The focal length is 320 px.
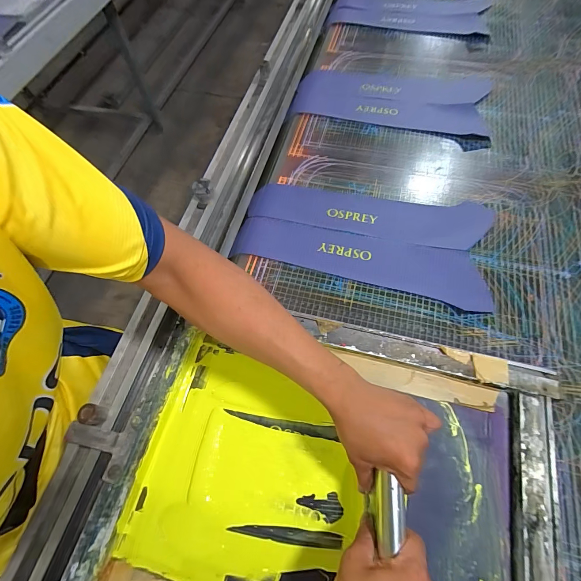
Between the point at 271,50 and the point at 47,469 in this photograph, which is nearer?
the point at 47,469

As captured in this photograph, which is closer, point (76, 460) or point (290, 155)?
point (76, 460)

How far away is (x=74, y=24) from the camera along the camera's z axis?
3.456 feet

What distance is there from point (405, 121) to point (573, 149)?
336 millimetres

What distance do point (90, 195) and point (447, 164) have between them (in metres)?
0.658

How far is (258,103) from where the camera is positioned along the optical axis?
2.542 feet

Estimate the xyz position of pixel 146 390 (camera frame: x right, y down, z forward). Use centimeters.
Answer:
(-20.5, 14.3, 45.9)

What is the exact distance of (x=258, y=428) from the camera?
1.471 ft

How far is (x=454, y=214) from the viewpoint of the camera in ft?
1.947

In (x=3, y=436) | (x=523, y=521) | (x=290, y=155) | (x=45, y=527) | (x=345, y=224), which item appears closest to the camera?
(x=3, y=436)

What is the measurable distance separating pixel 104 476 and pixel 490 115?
0.963 m

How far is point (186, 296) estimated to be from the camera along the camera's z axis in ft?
1.003

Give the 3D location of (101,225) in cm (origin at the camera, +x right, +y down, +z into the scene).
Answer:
(-13.5, -4.6, 22.9)

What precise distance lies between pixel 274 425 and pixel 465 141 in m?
0.674

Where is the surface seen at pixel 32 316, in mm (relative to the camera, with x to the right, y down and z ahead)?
(-206, 21, 257)

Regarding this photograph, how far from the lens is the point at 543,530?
0.360m

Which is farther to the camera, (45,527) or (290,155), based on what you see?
(290,155)

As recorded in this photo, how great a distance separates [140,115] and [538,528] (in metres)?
2.457

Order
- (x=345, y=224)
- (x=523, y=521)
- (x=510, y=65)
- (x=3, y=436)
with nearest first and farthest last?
(x=3, y=436) < (x=523, y=521) < (x=345, y=224) < (x=510, y=65)

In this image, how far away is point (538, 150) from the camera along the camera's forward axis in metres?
0.658

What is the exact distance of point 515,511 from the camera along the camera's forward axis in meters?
0.378

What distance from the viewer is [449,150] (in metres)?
0.672

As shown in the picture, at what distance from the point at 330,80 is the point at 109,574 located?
103.7 centimetres
